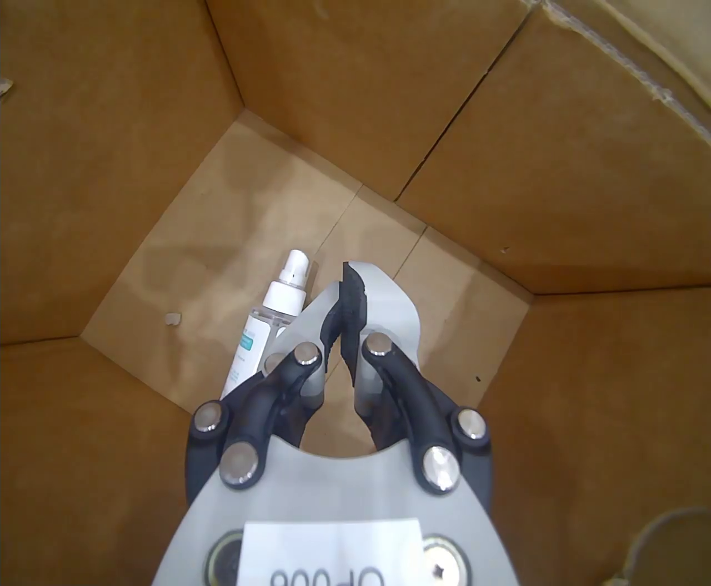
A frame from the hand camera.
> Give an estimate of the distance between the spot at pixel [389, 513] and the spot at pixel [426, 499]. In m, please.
roughly 0.009 m
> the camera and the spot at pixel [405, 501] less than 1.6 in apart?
No
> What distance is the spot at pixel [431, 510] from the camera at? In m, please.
The depth is 0.055 m.
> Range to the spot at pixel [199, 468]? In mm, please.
Estimated at 61 mm.
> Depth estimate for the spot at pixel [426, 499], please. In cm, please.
Looks like 5.7 cm.
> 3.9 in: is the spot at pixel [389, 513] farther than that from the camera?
No
